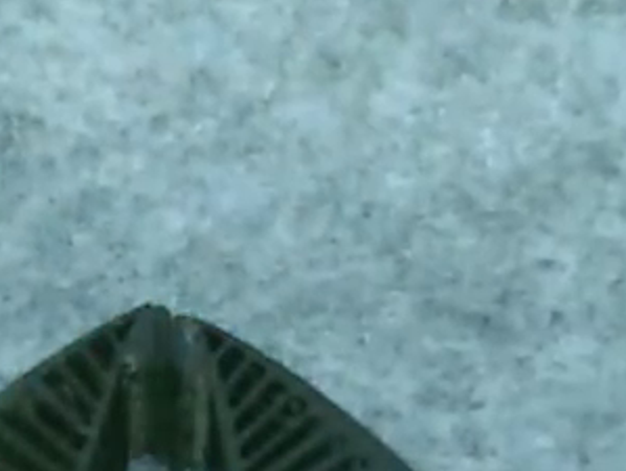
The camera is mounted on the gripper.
Looking through the camera, pixel (174, 264) is about 12 cm away.
Judging by eye, pixel (317, 363) is 13 cm from the camera.
In this image, the depth of pixel (365, 384) is roughly 13 cm.
The estimated depth of pixel (212, 409) from the camera is 11 cm.
Pixel (338, 151) sits 13 cm from the camera.
Pixel (545, 118) appears at a camera distance of 13 cm.
